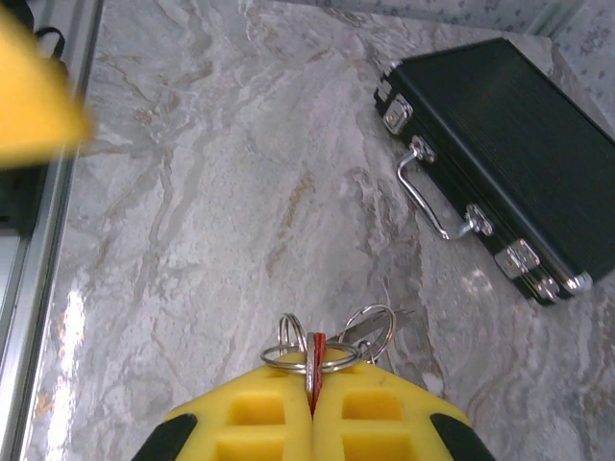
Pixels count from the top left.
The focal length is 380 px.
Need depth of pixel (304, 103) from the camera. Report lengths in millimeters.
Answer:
I'd estimate 437 millimeters.
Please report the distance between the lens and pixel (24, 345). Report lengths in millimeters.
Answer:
I'd say 261 millimeters.
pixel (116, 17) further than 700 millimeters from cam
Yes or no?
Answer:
No
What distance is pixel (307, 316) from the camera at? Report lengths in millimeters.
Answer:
Around 314 millimeters.
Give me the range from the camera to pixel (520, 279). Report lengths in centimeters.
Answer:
Its depth is about 35.6 centimeters.
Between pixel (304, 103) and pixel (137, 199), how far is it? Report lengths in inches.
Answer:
About 8.5 inches.
